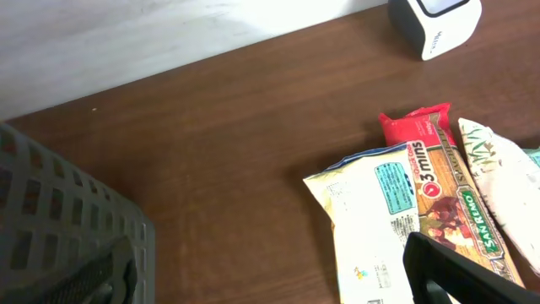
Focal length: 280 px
camera proximity the point at 168,274 vs the point at 347,270:
the point at 347,270
the point at 25,26 camera depth:
40.2 cm
the point at 462,169/the point at 28,182 closer to camera:
the point at 28,182
